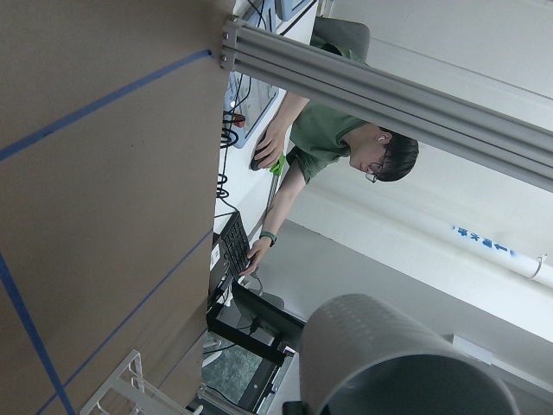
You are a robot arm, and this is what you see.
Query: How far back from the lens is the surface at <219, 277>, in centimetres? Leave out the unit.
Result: 117.5
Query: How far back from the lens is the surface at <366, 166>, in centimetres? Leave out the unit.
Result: 143.3
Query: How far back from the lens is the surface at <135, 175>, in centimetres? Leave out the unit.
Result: 51.5
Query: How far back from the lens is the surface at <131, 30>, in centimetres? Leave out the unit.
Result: 40.4
